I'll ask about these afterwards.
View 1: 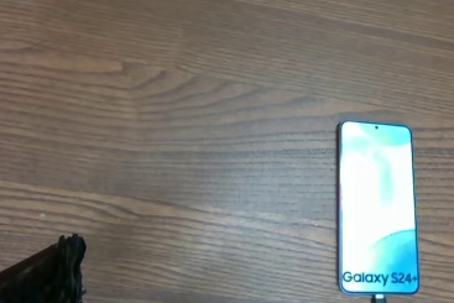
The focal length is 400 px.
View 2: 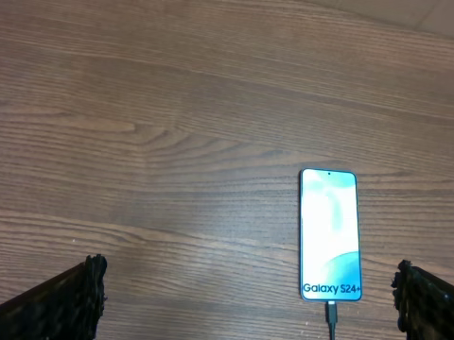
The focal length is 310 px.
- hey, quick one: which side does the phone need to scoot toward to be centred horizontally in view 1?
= left
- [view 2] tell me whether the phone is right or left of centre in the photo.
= right
